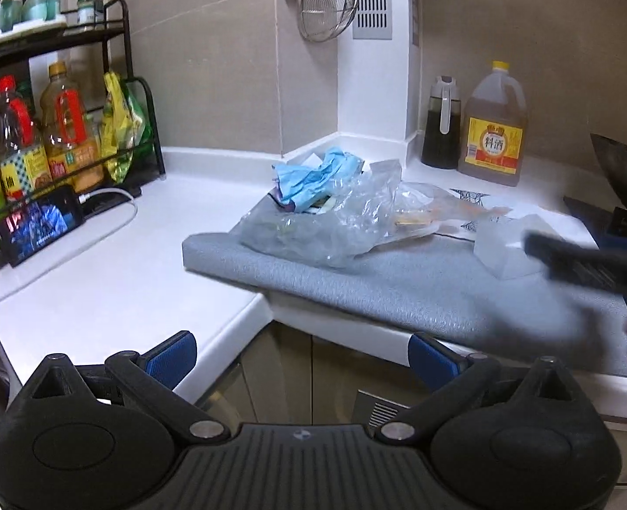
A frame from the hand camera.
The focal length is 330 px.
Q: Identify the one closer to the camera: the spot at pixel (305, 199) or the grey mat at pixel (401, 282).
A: Going with the grey mat at pixel (401, 282).
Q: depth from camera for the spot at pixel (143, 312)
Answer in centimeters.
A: Looks like 28.5cm.
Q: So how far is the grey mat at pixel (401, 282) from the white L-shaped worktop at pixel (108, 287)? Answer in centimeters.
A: 31.8cm or so.
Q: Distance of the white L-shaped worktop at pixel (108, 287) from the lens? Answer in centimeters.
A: 31.7cm from the camera.
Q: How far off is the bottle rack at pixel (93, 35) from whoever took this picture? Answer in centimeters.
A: Approximately 42.9cm.
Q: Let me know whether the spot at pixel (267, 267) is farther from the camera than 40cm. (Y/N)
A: N
